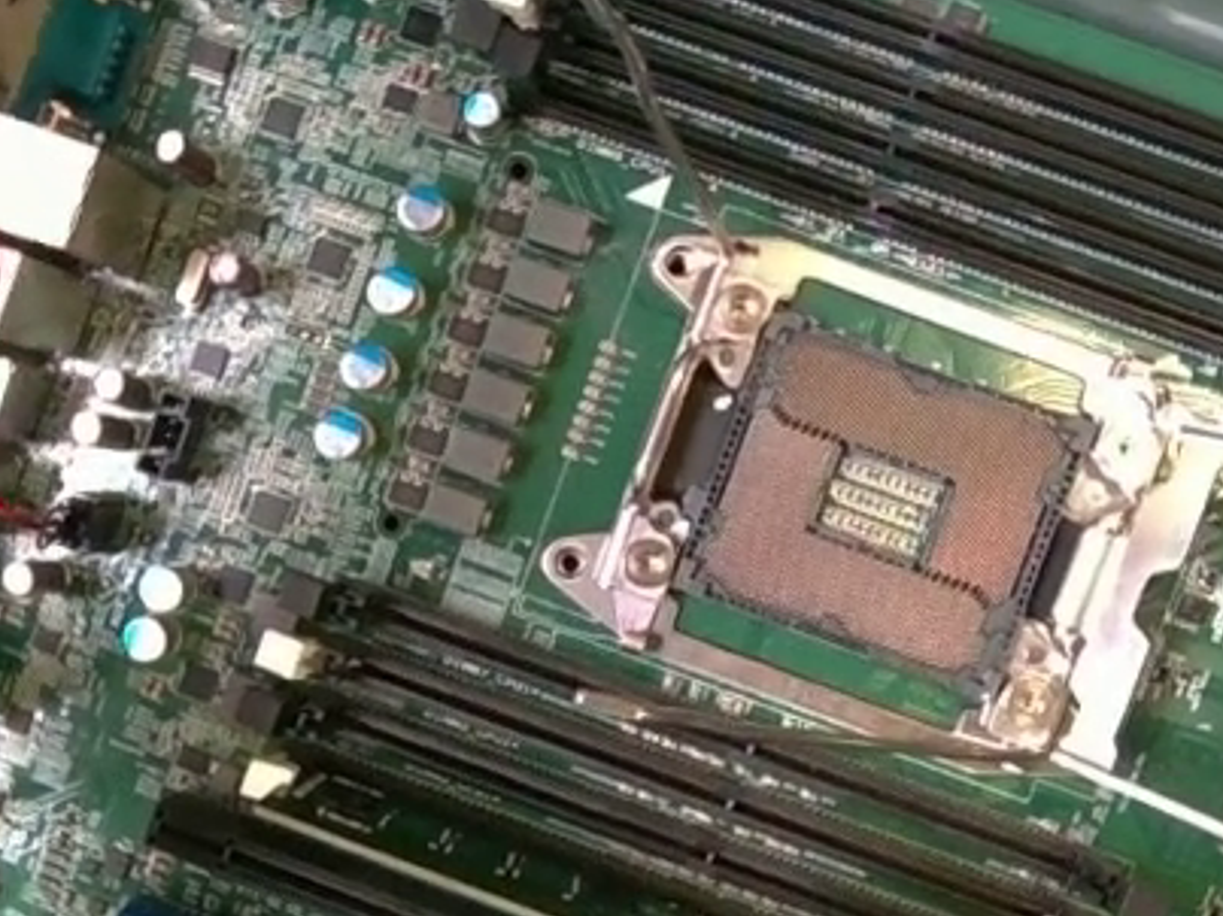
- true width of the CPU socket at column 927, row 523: 0.086 m
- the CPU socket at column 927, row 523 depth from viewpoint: 0.208 m
